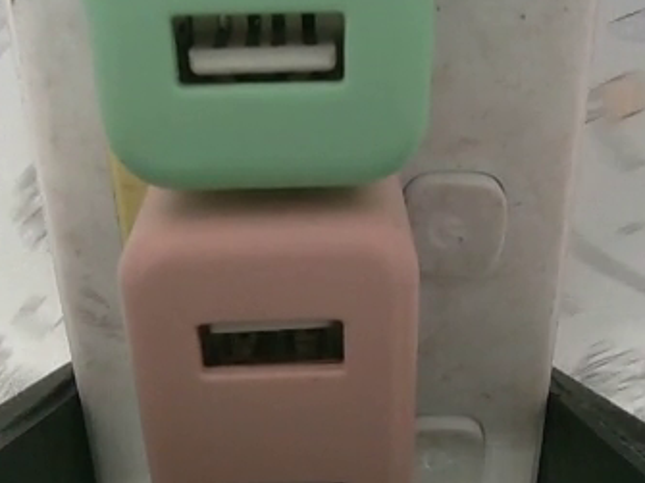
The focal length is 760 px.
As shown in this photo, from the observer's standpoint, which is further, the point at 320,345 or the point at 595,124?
the point at 595,124

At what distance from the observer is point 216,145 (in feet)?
0.253

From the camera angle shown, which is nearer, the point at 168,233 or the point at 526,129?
the point at 168,233

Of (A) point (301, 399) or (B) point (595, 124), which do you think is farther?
(B) point (595, 124)

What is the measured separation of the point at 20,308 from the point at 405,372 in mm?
94

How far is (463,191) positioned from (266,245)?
36mm

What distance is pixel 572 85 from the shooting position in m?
0.100

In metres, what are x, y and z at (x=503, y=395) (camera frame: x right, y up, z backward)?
(0.028, -0.024, -0.117)

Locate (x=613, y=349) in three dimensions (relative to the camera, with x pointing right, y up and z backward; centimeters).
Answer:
(6.0, -2.2, -15.4)

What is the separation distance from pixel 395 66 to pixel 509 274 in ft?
0.150

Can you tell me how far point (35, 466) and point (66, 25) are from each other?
6.0 cm

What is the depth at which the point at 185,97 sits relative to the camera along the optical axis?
75 mm

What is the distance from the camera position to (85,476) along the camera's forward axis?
4.94 inches

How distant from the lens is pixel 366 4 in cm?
7.2

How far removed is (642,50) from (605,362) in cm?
6.3

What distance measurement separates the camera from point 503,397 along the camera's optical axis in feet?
0.386

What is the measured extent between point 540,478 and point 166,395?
0.259 ft

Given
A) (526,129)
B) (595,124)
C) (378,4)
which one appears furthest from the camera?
(595,124)

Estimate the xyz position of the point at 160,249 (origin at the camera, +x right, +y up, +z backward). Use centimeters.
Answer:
(-1.7, -0.1, -8.1)

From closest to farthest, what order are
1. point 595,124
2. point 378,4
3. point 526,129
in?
point 378,4, point 526,129, point 595,124

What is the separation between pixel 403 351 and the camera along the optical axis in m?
0.085

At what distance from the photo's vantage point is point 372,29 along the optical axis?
7.3 centimetres

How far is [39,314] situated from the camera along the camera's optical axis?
0.493 ft
